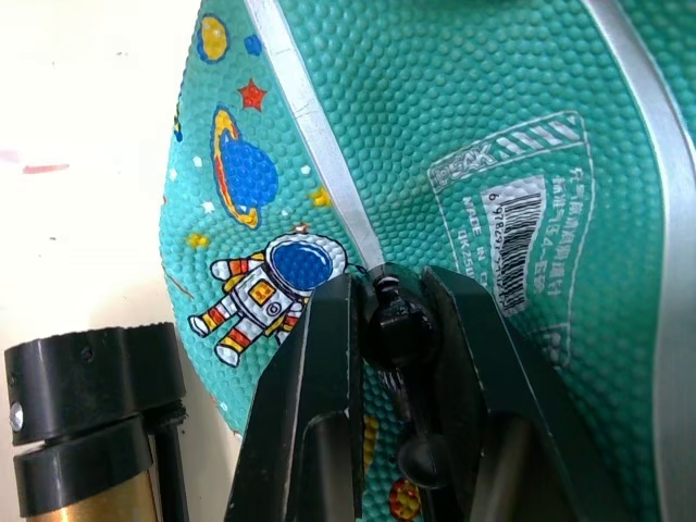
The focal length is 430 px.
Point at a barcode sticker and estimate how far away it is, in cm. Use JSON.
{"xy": [516, 207], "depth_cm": 8.7}
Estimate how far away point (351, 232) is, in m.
0.101
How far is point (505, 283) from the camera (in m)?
0.091
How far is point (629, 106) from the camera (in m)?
0.072
